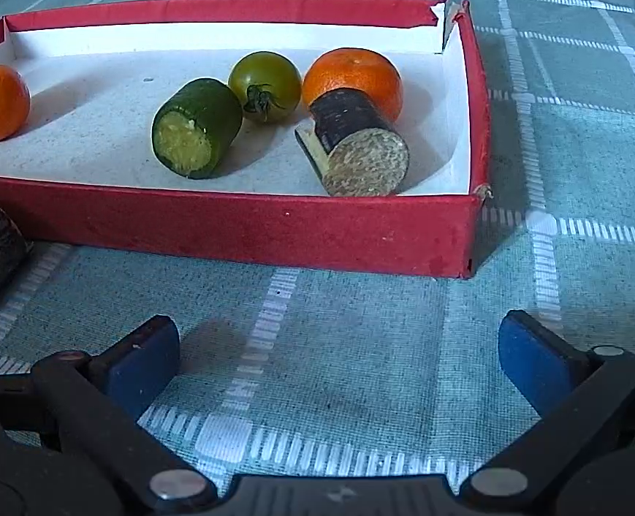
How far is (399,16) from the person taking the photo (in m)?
0.297

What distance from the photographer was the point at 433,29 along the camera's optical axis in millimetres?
297

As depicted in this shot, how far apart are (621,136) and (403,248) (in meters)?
0.157

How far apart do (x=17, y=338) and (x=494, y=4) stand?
0.402m

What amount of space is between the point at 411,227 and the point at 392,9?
190 millimetres

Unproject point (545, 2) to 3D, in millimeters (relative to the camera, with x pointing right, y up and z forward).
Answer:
(195, 214, 400)

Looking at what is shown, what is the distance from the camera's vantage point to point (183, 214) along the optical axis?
172 millimetres

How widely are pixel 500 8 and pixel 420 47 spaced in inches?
5.38

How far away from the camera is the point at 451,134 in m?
0.241

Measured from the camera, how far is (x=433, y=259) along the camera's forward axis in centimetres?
17.4

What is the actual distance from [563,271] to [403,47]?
18.4cm

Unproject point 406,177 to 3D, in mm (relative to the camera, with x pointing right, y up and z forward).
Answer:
(36, 33, 219)

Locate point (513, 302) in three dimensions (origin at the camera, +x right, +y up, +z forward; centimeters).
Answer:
(6.4, -1.6, 17.2)

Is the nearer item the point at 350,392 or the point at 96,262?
the point at 350,392

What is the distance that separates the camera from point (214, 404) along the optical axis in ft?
0.490

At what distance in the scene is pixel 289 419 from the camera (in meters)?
0.146

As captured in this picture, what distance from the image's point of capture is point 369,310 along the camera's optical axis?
173 millimetres

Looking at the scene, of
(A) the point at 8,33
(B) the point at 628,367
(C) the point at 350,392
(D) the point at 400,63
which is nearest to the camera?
(B) the point at 628,367

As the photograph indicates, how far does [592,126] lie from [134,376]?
24.7cm

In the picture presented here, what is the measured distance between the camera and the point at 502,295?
0.174 metres

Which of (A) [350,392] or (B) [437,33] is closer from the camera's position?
(A) [350,392]

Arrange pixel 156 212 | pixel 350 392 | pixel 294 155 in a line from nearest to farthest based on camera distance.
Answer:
pixel 350 392 → pixel 156 212 → pixel 294 155
